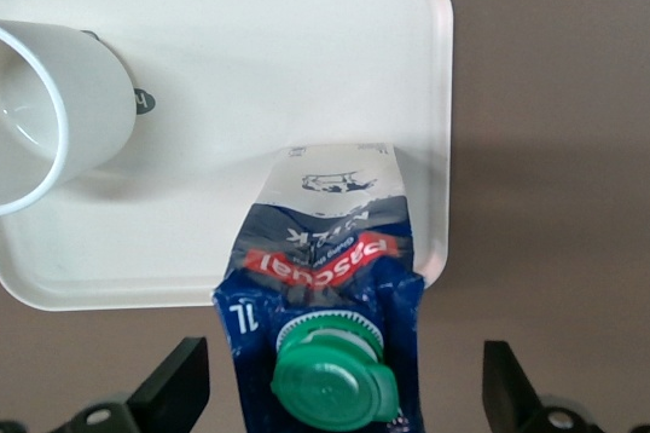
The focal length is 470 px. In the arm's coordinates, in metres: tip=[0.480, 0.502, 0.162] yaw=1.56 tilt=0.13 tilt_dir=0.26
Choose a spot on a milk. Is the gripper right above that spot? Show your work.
Milk: at (328, 357)
Going straight down, the gripper lands at: (350, 352)
Error right in the image ≈ -0.004 m
Error up in the image ≈ 0.024 m
Image right, in the arm's axes = (cos(yaw), sin(yaw)) = (cos(1.56), sin(1.56)) = (0.011, 1.000)
Image up, in the arm's axes = (-sin(yaw), cos(yaw)) = (-1.000, 0.011)
Move = error right × image right + error up × image up = -0.004 × (0.011, 1.000) + 0.024 × (-1.000, 0.011) = (-0.024, -0.004) m
Goal = tip + move = (0.480, 0.502) + (-0.024, -0.004) = (0.456, 0.498) m
Distance to move = √((-0.024)² + (-0.004)²) = 0.024 m
Lined up (within 0.02 m)? 0.024 ≥ 0.02, so no
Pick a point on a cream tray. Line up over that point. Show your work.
Cream tray: at (294, 35)
Going straight down, the gripper lands at: (350, 352)
Error right in the image ≈ -0.034 m
Error up in the image ≈ 0.117 m
Image right, in the arm's axes = (cos(yaw), sin(yaw)) = (cos(1.56), sin(1.56)) = (0.011, 1.000)
Image up, in the arm's axes = (-sin(yaw), cos(yaw)) = (-1.000, 0.011)
Move = error right × image right + error up × image up = -0.034 × (0.011, 1.000) + 0.117 × (-1.000, 0.011) = (-0.117, -0.033) m
Goal = tip + move = (0.480, 0.502) + (-0.117, -0.033) = (0.363, 0.469) m
Distance to move = √((-0.117)² + (-0.033)²) = 0.122 m
Lined up before the move (within 0.02 m)? 0.122 ≥ 0.02, so no
